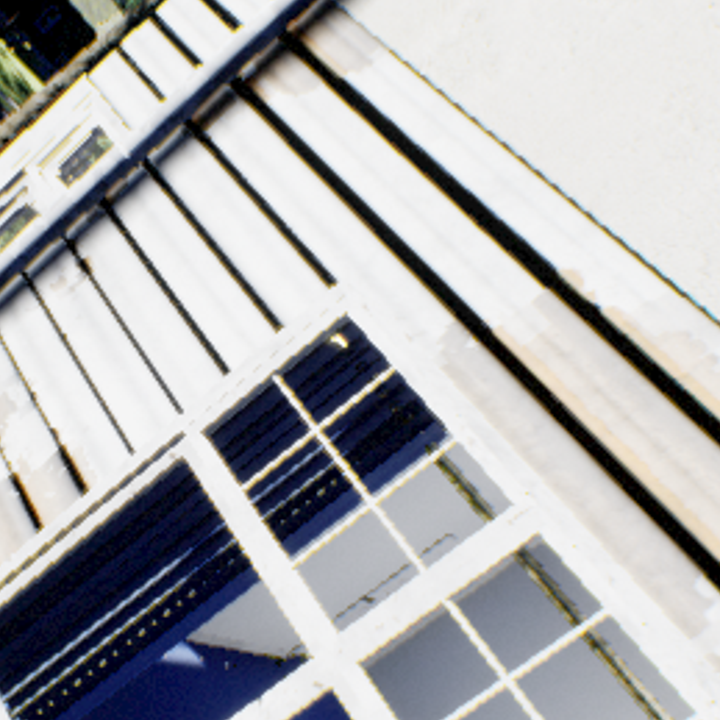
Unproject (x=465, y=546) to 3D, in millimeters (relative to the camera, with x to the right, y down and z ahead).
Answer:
(274, 539, 2682)

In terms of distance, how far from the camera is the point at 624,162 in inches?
117

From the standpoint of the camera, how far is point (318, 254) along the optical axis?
3.17 m

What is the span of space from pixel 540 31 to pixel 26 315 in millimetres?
2141

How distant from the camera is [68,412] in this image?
10.6ft

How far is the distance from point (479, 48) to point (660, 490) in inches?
63.4

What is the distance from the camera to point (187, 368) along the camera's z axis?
3157mm

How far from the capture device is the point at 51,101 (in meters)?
15.8

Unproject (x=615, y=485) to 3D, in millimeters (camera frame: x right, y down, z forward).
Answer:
(658, 346, 2648)

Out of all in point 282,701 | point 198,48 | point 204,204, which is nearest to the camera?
point 282,701

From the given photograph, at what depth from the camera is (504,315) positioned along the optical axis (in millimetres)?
2907

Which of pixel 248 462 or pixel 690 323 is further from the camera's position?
pixel 248 462

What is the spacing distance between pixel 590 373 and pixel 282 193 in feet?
4.11

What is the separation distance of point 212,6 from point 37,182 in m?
1.25

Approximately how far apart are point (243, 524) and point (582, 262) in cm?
132

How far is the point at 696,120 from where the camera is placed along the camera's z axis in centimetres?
296

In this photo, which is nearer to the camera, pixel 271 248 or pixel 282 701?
pixel 282 701

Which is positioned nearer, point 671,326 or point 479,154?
point 671,326

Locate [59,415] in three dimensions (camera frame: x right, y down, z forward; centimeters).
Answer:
(-116, 21, 324)

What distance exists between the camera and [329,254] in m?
3.16

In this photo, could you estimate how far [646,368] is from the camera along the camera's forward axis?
274 cm

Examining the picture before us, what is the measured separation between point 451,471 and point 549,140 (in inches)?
43.4

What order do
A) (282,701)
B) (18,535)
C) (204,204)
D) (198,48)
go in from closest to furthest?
(282,701) < (18,535) < (204,204) < (198,48)
